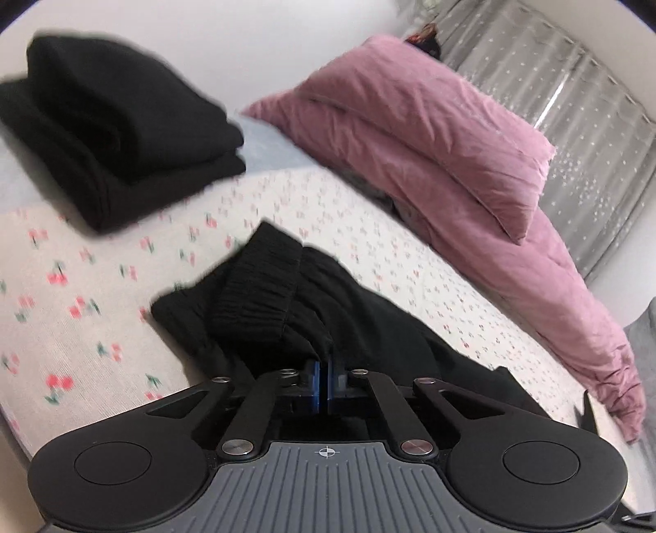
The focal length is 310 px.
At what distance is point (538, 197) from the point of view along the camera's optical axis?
0.603 m

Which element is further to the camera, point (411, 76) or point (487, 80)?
point (487, 80)

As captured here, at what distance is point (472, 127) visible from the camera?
57.0 centimetres

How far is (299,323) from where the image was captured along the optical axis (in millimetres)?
161

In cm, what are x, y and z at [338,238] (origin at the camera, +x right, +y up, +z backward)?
(1.4, 6.0, -40.7)

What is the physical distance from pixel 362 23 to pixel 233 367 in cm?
213.9

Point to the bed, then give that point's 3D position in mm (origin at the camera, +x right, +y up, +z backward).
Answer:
[82, 328], at (-126, -23, -118)

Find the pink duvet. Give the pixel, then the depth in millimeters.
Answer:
(431,135), 582 millimeters

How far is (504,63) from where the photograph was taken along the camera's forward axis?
1.701 metres

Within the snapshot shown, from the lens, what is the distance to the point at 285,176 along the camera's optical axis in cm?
47.4

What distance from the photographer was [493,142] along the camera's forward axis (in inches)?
22.42

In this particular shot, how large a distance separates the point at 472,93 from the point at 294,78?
3.749 feet

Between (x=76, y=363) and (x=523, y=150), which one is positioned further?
(x=523, y=150)

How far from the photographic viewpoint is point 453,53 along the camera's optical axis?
1856 mm

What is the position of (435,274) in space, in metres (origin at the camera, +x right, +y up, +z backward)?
(0.192, 0.016, -0.528)

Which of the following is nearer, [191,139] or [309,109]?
[191,139]

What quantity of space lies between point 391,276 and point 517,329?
437mm

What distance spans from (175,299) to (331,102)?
65.0cm

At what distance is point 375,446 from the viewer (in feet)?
0.197
